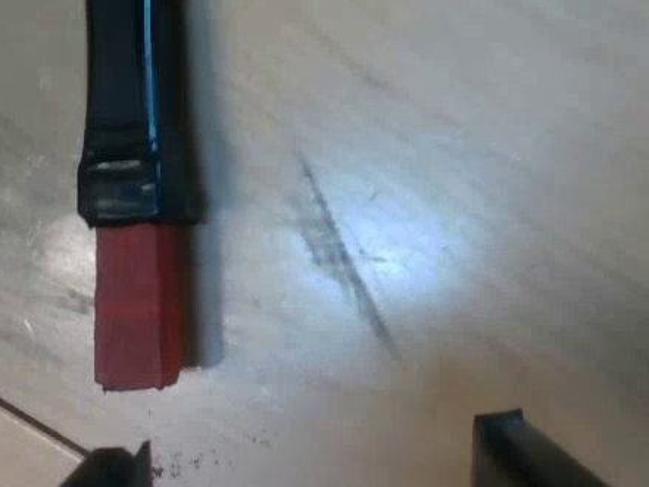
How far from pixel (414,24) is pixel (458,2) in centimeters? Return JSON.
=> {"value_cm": 1.3}
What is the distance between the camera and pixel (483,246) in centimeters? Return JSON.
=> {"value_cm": 25.5}
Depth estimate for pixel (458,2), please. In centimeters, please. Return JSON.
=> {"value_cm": 25.6}
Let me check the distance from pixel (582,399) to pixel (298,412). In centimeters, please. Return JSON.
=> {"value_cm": 8.0}
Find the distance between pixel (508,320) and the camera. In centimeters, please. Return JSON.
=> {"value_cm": 25.4}
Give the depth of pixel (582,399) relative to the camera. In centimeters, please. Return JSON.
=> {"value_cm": 25.0}
